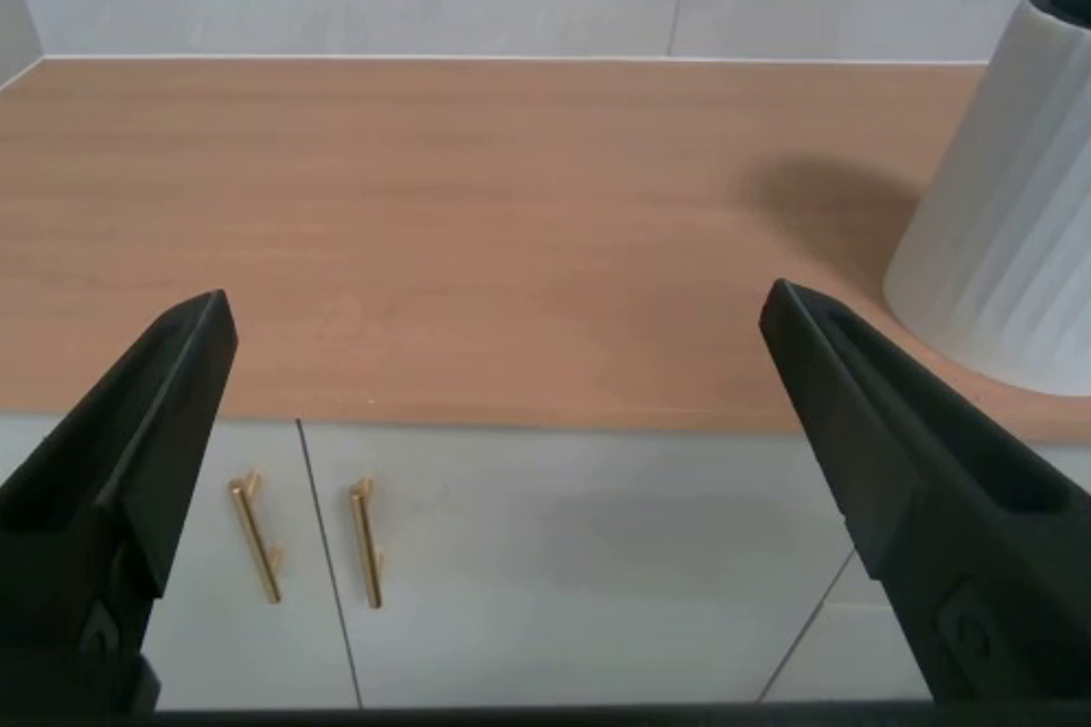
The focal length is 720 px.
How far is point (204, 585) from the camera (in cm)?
63.7
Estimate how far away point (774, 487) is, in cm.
49.8
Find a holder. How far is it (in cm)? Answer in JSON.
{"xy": [1043, 180], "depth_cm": 38.9}
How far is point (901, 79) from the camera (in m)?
0.889
